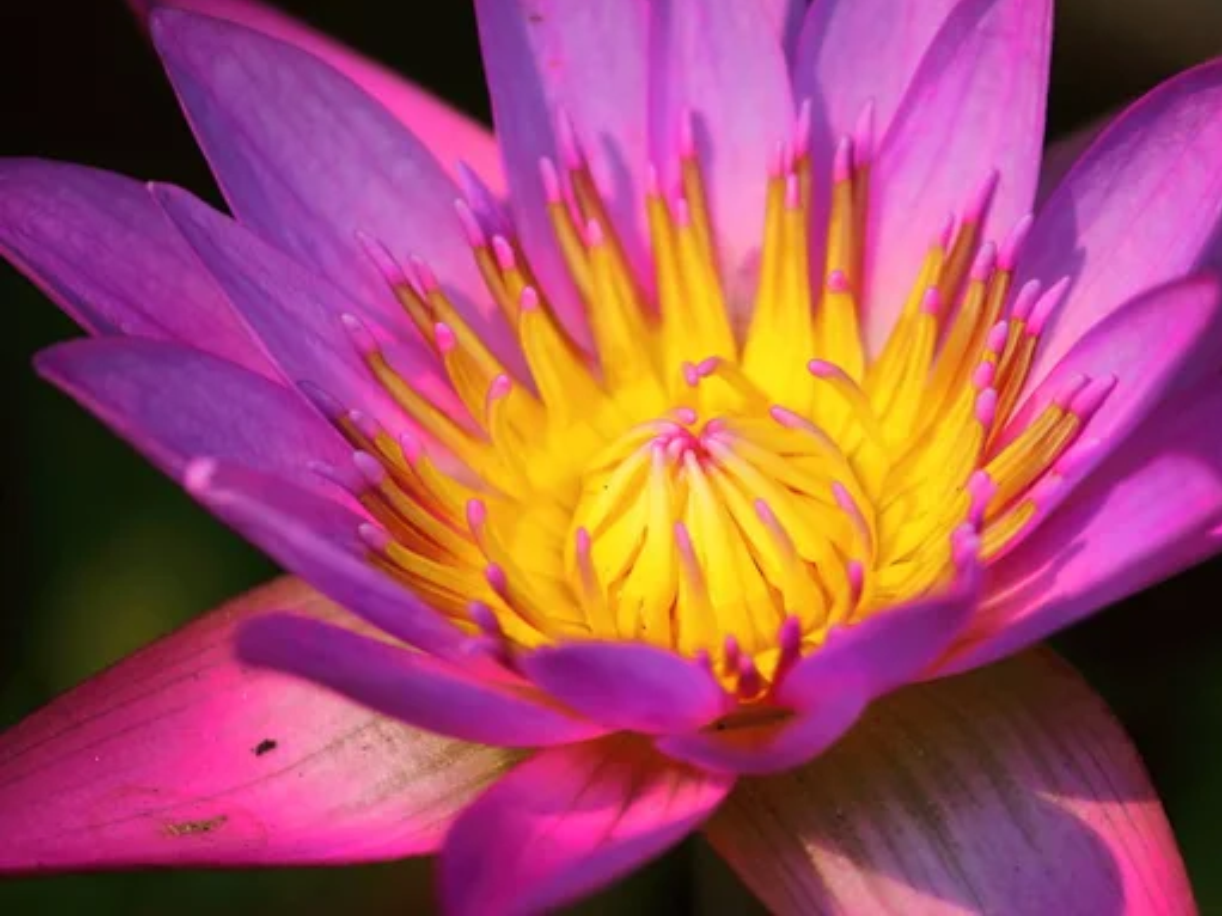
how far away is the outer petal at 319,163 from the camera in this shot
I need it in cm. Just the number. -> 15.0
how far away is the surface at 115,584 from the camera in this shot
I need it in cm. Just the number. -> 18.6
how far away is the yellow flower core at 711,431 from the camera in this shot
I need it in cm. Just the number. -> 14.7
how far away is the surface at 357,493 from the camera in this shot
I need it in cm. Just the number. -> 14.0
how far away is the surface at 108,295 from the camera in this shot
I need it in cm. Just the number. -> 14.2
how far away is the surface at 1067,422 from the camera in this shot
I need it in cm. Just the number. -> 13.9
